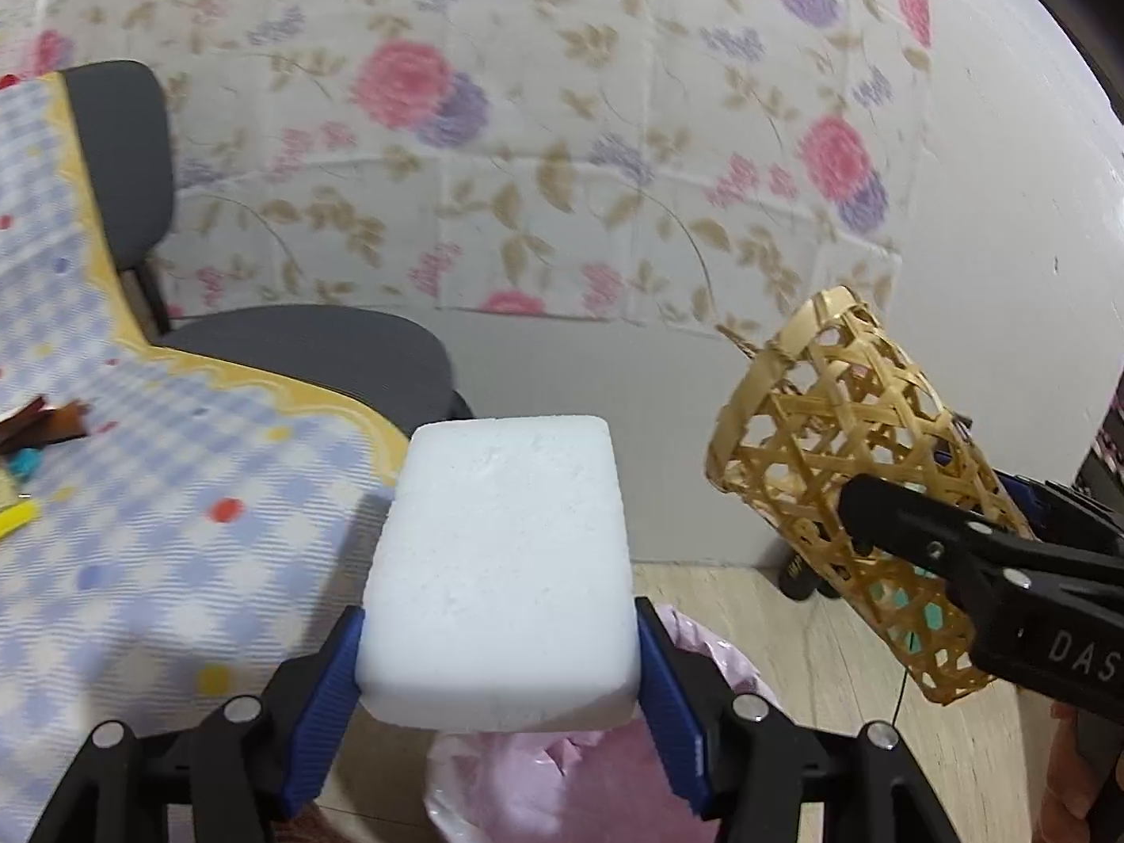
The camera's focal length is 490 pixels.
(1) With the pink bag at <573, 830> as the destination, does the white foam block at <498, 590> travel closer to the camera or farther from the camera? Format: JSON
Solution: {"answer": "farther"}
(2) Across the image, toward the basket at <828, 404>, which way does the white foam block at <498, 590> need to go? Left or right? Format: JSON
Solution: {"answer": "right"}
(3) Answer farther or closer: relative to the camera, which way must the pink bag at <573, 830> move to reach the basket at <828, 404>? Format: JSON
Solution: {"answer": "closer"}
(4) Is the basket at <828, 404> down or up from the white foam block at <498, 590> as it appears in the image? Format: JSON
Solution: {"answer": "up"}
